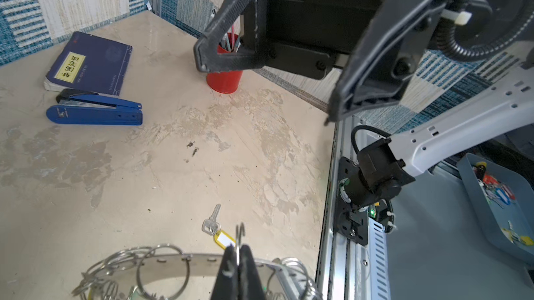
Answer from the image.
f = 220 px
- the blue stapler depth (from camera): 405 mm
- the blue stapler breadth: 57 mm
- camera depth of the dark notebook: 500 mm
